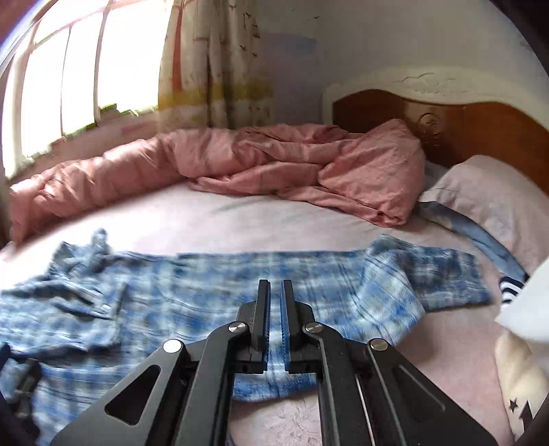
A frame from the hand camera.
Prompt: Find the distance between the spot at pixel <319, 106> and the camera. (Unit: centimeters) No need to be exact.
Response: Maybe 116cm.

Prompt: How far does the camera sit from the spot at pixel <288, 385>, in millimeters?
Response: I'd estimate 142mm.

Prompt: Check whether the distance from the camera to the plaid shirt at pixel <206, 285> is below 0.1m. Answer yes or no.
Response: no

